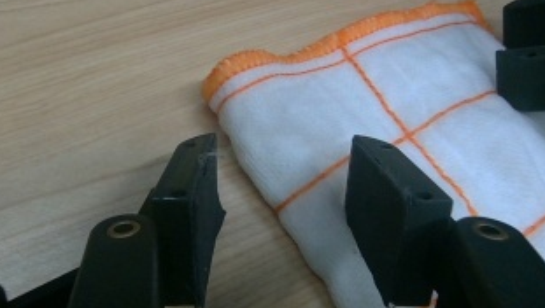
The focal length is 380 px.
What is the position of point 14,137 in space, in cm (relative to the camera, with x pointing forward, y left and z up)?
(10.5, 7.5, 0.5)

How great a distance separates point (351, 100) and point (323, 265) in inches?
2.08

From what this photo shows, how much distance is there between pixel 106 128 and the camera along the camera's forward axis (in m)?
0.114

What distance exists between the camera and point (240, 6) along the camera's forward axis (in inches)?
6.17

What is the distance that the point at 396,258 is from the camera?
71 mm

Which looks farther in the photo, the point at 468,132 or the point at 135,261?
the point at 468,132

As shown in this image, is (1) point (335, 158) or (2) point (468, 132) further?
(2) point (468, 132)

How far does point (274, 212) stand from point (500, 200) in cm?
6.8

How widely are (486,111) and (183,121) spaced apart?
110 mm

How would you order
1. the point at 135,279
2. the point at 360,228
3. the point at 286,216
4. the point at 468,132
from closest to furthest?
the point at 135,279 → the point at 360,228 → the point at 286,216 → the point at 468,132

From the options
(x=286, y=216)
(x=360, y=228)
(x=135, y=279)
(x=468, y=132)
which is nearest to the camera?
(x=135, y=279)

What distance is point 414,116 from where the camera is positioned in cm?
13.7

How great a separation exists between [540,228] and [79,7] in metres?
0.170

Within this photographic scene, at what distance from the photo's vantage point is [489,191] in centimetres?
11.8

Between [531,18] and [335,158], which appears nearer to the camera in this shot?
[335,158]

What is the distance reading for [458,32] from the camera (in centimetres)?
16.7

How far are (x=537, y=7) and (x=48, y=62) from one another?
0.193 meters

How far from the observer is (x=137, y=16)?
5.52 inches

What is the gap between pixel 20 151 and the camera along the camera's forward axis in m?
0.104

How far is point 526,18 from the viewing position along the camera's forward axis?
170 millimetres

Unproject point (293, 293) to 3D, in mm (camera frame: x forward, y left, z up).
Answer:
(104, -6, -38)

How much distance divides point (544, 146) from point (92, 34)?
0.166 metres

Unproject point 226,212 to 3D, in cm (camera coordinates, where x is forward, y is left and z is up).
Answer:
(11.1, 1.3, -1.7)
